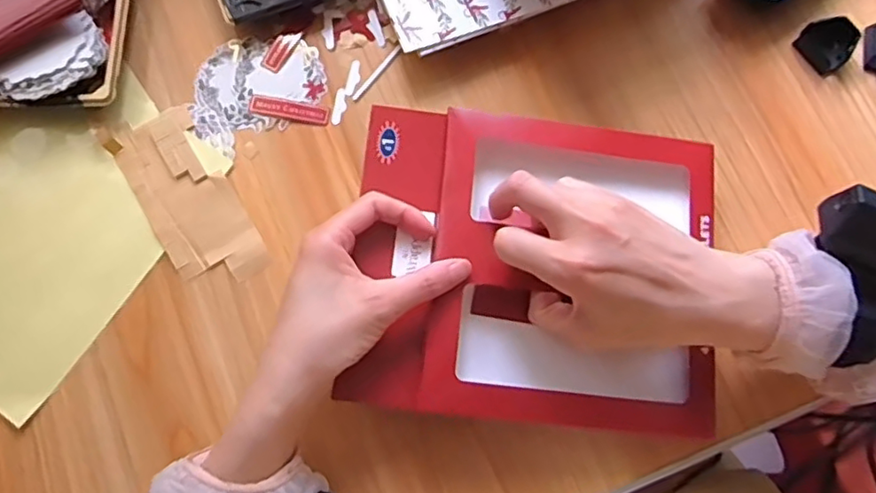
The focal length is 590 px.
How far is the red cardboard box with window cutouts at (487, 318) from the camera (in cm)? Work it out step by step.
Edge pixels: (332, 389), (715, 392)
True size ≈ 24.5 cm
Size in pixels = √((715 - 332)² + (392 - 389)²) = 383 px
Distance from the camera = focal length · true size / size in pixels = 590 · 24.5 / 383 = 37.7 cm
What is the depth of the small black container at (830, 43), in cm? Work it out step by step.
Edge pixels: (850, 20), (807, 63)
True size ≈ 4.6 cm
Size in pixels = √((850 - 807)² + (63 - 20)²) = 61 px
Distance from the camera = focal length · true size / size in pixels = 590 · 4.6 / 61 = 44.5 cm
